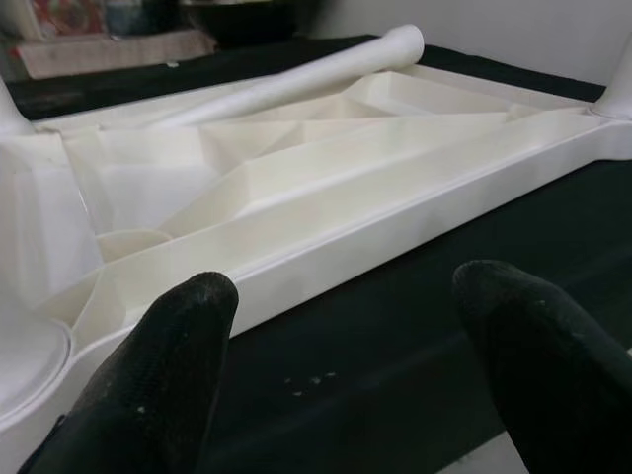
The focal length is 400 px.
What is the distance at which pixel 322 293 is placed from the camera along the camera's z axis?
8.22 inches

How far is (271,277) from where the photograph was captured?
0.608 feet

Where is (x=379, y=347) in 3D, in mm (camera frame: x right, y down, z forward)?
(28, 51, 184)

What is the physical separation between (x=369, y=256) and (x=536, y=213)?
13.2 cm

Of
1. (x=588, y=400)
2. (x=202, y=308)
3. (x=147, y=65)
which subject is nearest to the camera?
(x=588, y=400)

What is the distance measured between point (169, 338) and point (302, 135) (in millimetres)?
297

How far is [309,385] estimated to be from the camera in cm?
17.1

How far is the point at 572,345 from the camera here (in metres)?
0.062

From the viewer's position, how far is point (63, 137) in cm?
36.4

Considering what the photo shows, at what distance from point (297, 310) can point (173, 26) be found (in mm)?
1121

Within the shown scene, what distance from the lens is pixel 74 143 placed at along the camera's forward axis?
0.354 m

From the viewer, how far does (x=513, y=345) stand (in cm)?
7.5

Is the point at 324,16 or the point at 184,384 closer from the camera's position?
the point at 184,384

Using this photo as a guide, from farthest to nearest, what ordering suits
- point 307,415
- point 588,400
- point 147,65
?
point 147,65 > point 307,415 > point 588,400

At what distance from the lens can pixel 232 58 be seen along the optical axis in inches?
31.88

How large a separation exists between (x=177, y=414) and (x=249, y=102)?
0.398m

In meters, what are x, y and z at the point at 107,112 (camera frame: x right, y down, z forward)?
(-0.225, -0.134, 0.422)

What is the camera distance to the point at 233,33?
3.026 feet

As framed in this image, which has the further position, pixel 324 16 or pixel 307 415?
pixel 324 16

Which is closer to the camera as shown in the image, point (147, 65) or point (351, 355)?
point (351, 355)

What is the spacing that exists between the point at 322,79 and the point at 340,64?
31 mm

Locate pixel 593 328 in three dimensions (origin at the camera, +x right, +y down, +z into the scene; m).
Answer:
(0.045, 0.015, 0.064)

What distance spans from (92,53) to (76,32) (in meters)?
0.060
